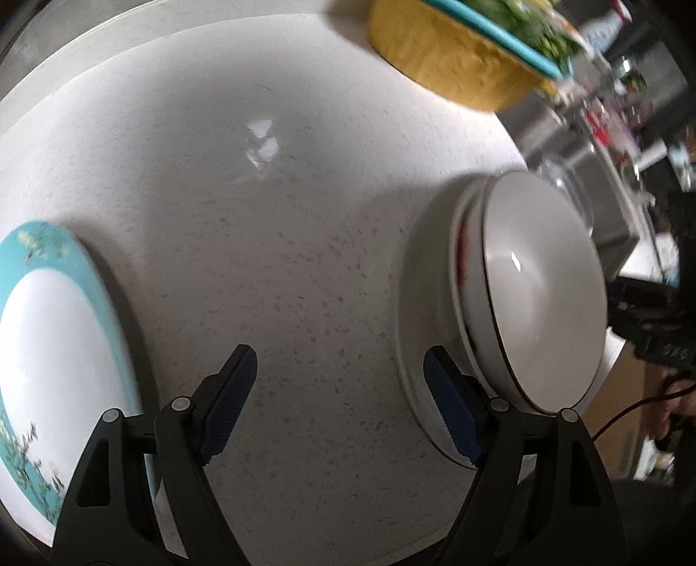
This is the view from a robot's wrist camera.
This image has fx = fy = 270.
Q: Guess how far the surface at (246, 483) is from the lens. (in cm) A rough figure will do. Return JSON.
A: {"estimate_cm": 10}
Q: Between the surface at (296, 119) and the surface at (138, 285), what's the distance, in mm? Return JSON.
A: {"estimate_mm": 144}
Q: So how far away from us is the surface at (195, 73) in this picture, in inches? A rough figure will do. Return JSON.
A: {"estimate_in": 6}
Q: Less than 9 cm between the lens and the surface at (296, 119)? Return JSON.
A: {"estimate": false}
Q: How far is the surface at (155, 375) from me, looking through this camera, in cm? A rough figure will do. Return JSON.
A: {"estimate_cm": 10}
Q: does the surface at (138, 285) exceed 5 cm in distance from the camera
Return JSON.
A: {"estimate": true}
